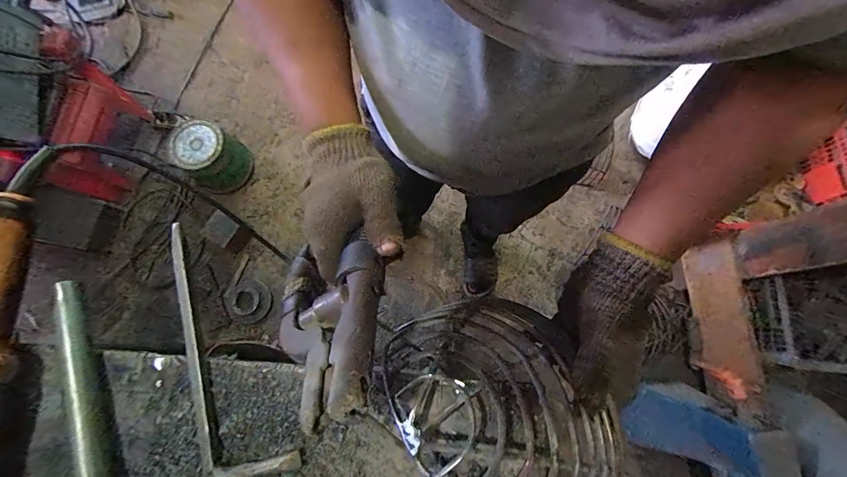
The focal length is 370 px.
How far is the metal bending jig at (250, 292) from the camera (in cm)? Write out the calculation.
Edges: (236, 268), (267, 316)
Physical span ≈ 17.8 cm
Span in the image = √((267 - 236)² + (316 - 268)²) = 57 px
Distance = focal length × physical span / span in the image = 370 × 17.8 / 57 = 115.5 cm
